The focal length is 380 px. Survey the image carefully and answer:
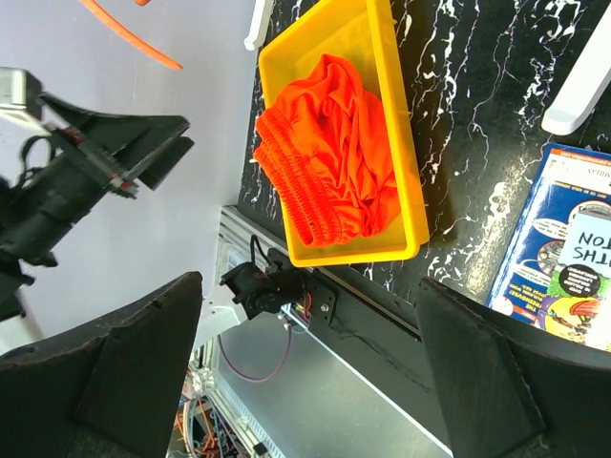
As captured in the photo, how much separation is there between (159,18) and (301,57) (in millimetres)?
268

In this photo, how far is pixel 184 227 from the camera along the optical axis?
34.16 inches

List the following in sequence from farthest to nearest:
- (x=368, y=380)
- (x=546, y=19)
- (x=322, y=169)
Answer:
1. (x=368, y=380)
2. (x=322, y=169)
3. (x=546, y=19)

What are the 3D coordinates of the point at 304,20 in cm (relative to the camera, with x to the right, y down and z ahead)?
(-0.8, -31.5, 55.0)

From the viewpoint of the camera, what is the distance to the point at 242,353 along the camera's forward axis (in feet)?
3.018

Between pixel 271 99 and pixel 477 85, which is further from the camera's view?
pixel 271 99

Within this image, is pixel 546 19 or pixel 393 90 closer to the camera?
pixel 546 19

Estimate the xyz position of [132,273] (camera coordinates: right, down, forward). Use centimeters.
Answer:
(-39.4, 9.0, 82.7)

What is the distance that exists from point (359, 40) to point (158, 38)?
37.6cm

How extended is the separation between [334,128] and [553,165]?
0.252 metres

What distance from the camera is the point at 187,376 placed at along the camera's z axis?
108.0 centimetres

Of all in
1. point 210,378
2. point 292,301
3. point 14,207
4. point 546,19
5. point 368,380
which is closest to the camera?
point 14,207

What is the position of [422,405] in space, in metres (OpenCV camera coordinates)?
(0.164, 0.250, 0.537)

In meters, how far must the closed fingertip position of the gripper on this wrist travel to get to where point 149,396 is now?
0.068

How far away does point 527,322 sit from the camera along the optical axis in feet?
1.310

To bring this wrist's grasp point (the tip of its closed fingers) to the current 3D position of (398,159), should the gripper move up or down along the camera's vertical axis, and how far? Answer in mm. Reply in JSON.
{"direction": "up", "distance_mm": 108}

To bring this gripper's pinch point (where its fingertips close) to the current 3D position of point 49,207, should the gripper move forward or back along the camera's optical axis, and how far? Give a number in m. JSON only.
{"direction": "forward", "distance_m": 0.208}

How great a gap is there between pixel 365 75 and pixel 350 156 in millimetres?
154

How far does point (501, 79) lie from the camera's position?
0.414 m

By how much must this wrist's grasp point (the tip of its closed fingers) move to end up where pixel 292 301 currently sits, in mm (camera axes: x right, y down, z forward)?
(-29, 105, 535)

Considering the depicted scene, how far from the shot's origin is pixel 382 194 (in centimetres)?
51.6

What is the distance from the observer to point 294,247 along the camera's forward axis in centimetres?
63.1

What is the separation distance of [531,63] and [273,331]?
0.649 meters

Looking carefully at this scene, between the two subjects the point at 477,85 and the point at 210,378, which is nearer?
the point at 477,85

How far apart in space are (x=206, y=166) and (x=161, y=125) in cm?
49.6

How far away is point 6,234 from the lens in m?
0.349

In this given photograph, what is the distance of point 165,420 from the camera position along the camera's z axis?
0.114 meters
